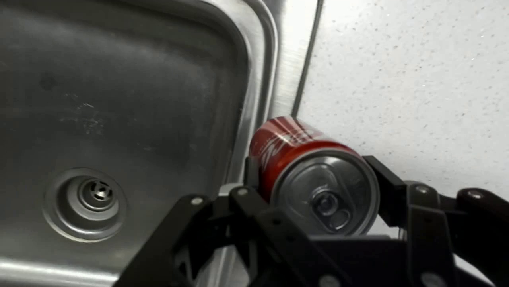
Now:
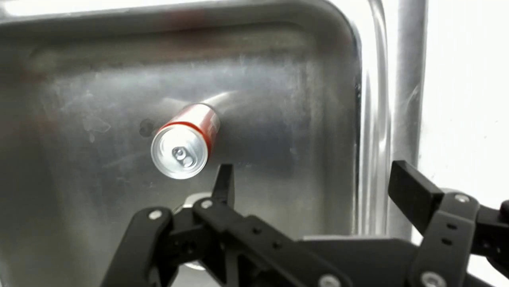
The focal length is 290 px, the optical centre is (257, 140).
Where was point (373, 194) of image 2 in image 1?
hidden
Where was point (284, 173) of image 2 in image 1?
[178, 165]
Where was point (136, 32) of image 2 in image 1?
out of view
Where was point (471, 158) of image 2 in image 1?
hidden
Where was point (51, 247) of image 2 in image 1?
out of view
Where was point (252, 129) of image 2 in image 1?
[158, 115]
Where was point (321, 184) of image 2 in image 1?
[209, 184]
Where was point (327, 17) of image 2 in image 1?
[231, 33]
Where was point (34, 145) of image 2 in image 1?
out of view
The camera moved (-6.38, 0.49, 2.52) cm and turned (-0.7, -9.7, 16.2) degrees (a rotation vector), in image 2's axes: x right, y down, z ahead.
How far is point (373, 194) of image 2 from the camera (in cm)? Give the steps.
Match in image 1: hidden, so can't triangulate
Estimated depth ≈ 26.9 cm
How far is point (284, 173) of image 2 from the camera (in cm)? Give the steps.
Match in image 1: (178, 165)
Lens distortion: small
Without the rotation = (178, 165) rotated by (0.7, 9.7, -16.2) degrees = (238, 174)
Shift in x = 238 - 284 = -46 px
Pixels from centre = 238 - 257 = -19 px
Depth = (focal length · move right - pixels from centre · move ahead) / shift = (290 · (-6.38) - (-19) · 2.52) / (-46) = (-1850.2 - (-47.88)) / (-46) = -1802.32 / (-46) = 39.2 cm
